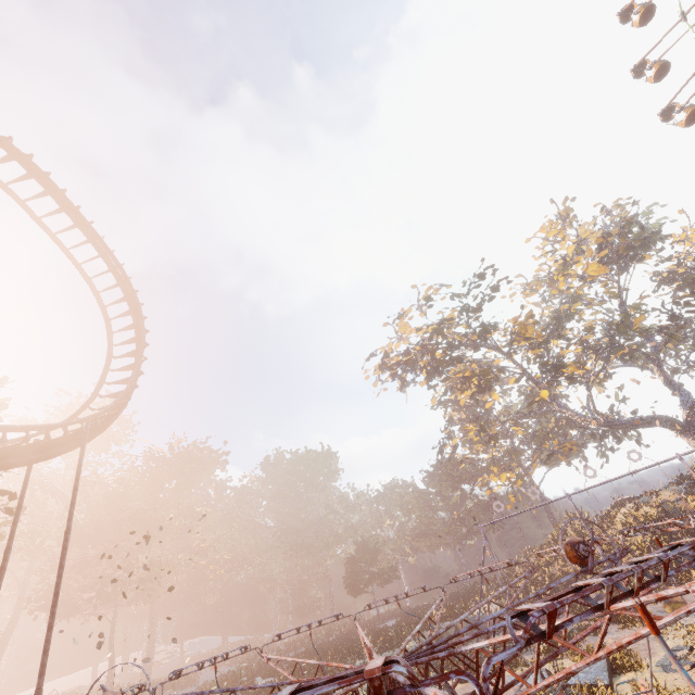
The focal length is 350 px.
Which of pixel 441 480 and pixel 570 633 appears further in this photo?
pixel 441 480

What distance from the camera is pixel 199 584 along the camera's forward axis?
6981cm

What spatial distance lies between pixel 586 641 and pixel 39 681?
22.8 metres

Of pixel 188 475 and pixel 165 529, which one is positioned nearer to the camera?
pixel 165 529

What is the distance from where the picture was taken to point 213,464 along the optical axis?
71.6 metres

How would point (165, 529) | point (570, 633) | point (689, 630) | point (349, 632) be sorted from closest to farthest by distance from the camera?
1. point (689, 630)
2. point (570, 633)
3. point (349, 632)
4. point (165, 529)

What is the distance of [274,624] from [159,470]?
4002 centimetres

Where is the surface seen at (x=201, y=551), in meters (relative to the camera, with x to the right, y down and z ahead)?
(-24.39, 34.00, 58.03)

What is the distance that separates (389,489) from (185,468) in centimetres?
3897

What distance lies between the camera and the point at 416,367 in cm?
3588

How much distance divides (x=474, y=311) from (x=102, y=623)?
8785 centimetres

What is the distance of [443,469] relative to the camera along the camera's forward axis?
58969 mm

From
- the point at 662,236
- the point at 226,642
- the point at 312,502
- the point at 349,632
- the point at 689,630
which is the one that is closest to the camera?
the point at 689,630

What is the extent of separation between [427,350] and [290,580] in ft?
211

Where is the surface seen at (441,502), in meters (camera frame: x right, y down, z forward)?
(17.62, 29.03, 65.19)

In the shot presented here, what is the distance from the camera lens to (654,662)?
12422 mm

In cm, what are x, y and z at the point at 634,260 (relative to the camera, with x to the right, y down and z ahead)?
(3038, -924, 3675)

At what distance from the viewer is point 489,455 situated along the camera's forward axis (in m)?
55.8

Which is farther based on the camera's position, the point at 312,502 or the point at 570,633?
the point at 312,502

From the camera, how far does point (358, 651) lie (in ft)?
78.4

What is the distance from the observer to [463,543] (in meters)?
56.9

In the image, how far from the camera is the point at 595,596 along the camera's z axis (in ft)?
63.2

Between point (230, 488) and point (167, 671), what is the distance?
1208 inches
